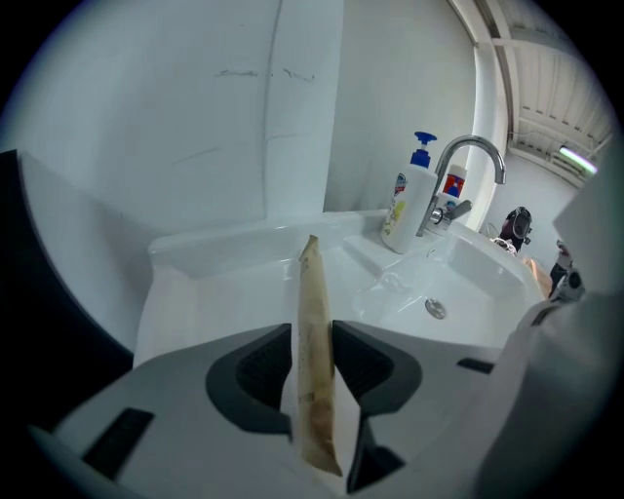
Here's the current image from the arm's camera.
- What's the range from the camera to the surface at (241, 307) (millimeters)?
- 139 mm
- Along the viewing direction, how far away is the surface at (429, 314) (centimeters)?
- 29.1 cm
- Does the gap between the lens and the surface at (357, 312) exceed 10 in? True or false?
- false
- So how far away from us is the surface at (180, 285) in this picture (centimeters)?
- 13.2 cm
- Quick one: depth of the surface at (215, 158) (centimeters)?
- 13.3 cm
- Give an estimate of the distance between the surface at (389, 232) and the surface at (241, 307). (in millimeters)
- 249 mm
